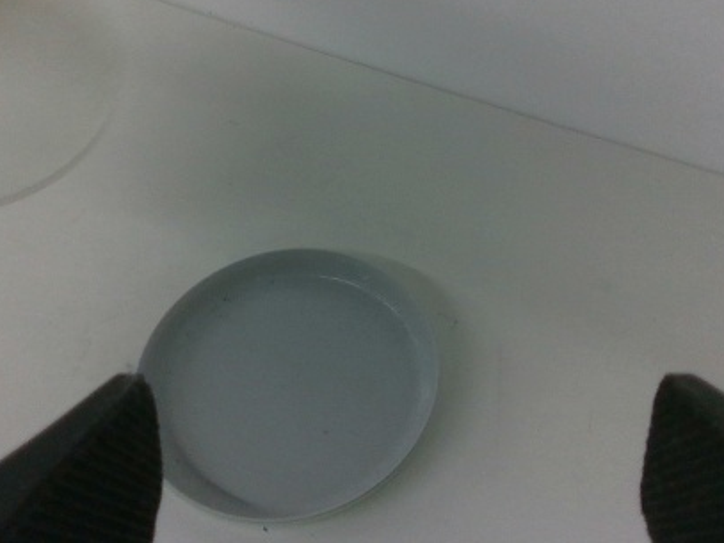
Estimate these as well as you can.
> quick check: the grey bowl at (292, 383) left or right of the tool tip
left
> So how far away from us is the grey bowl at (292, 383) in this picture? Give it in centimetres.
around 50.8 centimetres
